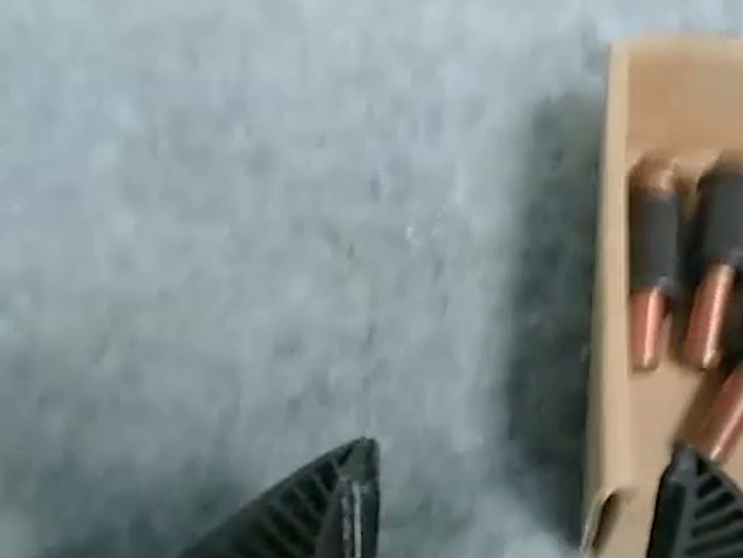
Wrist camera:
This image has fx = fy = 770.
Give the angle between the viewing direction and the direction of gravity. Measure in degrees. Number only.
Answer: 40
